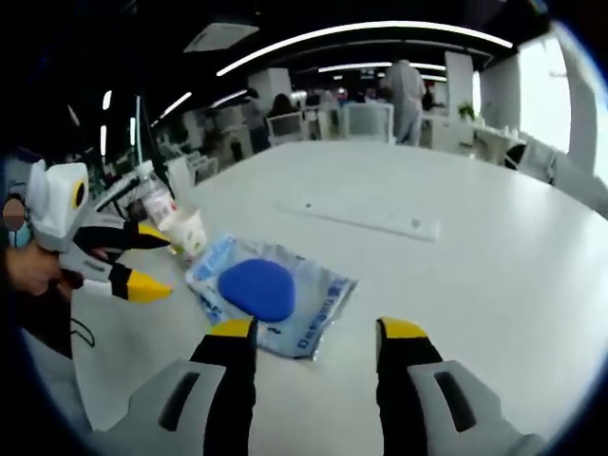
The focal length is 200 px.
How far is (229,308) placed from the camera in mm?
208

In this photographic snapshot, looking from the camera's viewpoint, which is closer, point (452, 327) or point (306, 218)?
point (452, 327)

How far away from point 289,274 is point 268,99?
530.0cm

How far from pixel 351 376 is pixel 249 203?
39.1cm

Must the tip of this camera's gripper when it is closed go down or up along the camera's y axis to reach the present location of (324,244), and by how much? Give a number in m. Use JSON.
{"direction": "up", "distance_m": 0.036}

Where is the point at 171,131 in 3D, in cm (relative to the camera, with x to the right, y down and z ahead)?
(-349.8, -246.1, 359.5)

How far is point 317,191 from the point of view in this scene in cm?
43.6

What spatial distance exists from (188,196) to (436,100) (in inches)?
223.32

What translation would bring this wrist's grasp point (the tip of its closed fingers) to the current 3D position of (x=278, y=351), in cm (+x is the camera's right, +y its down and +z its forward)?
(-4.3, 5.6, 3.2)

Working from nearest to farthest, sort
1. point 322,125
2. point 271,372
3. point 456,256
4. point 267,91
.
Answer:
point 271,372
point 456,256
point 322,125
point 267,91

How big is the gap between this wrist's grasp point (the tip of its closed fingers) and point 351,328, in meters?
0.070

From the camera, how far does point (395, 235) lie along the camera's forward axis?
0.284 m

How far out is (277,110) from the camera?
224.5 centimetres

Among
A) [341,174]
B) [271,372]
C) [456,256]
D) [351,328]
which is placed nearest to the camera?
[271,372]

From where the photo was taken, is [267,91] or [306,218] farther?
[267,91]

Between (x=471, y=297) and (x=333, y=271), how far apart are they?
17.7cm

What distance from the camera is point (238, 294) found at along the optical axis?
215mm

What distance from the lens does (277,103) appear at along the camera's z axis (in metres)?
2.181

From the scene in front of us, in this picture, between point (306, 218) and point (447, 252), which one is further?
point (306, 218)

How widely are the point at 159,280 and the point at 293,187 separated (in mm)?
352

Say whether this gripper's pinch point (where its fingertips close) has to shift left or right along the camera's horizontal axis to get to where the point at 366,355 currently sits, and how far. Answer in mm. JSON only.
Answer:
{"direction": "right", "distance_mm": 37}

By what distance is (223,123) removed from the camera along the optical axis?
13.637 feet

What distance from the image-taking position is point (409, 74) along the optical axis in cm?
157.1

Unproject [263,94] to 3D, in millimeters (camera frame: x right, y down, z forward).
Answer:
(-1261, -3475, 4145)

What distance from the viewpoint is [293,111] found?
2.250m

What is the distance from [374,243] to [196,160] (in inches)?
99.06

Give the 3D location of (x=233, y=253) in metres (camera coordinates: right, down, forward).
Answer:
(-0.116, 0.032, 0.276)
